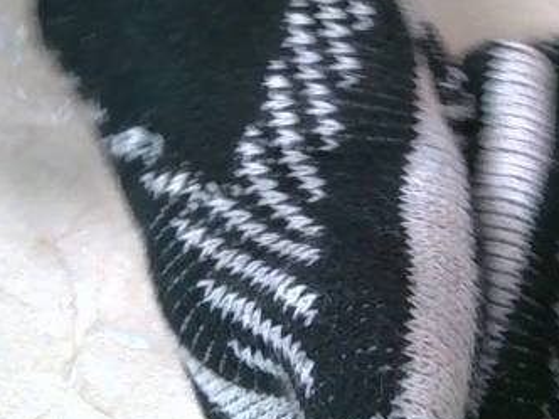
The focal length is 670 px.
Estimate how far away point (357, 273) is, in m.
0.072
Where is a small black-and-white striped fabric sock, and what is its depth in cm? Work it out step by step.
Position in the image: (226, 5)
Opposite edges: (151, 271), (456, 143)
Apparent span = √((456 - 151)² + (271 - 143)²) = 331 px
True span ≈ 4.4 cm
Distance = focal length × true span / apparent span = 670 × 4.4 / 331 = 8.9 cm
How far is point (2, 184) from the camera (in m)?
0.186
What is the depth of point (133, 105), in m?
0.090
